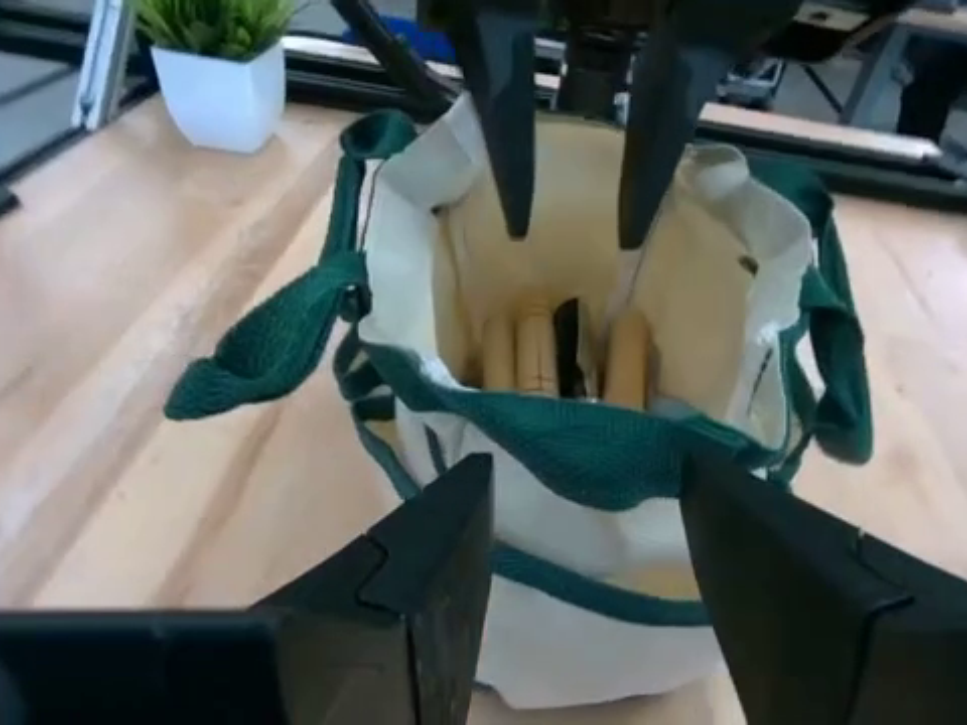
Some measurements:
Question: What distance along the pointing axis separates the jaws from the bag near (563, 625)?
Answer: About 1.9 cm, forward only.

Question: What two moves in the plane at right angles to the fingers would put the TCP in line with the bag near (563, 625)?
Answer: The offset is 0.2 cm left and 4.7 cm down.

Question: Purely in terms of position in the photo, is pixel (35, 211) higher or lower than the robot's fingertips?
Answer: In the photo, pixel (35, 211) appears higher than the robot's fingertips.

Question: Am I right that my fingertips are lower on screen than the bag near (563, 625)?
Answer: No.

